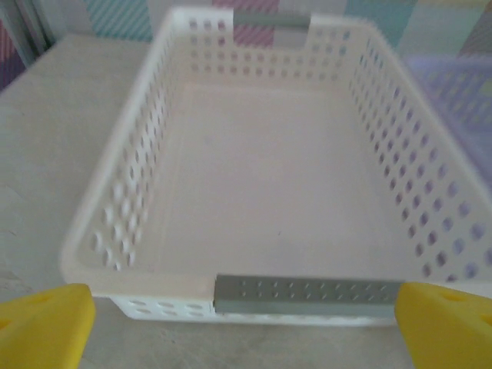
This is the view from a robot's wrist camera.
What is the Euclidean distance from the gripper fingertips to the purple basket at pixel (457, 84)?
310 mm
How far should the hand move laterally to line up with the white basket at pixel (304, 161)?
58 mm to the right
What distance is the white basket at pixel (304, 161) from the camera at?
280 mm
